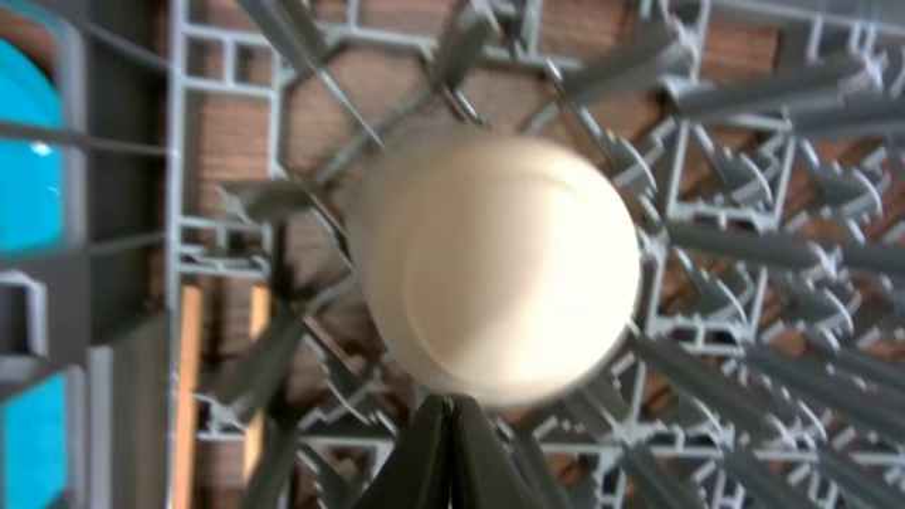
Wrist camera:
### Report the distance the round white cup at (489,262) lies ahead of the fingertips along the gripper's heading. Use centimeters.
0.8 centimeters

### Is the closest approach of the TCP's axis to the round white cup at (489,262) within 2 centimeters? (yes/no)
no

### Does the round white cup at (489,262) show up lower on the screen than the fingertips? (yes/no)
no

